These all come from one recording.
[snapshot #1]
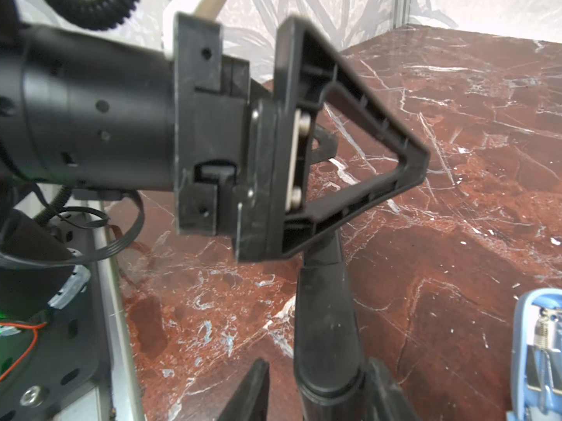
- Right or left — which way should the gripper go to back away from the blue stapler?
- Left
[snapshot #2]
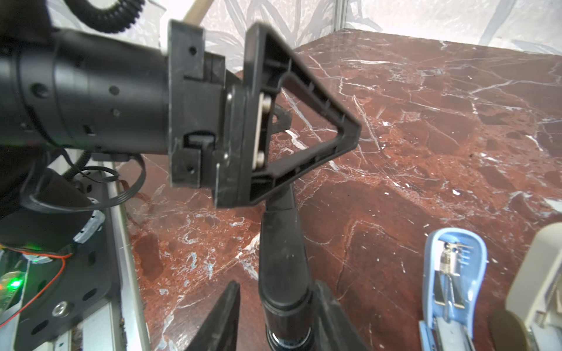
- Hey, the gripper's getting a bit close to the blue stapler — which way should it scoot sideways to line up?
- Right
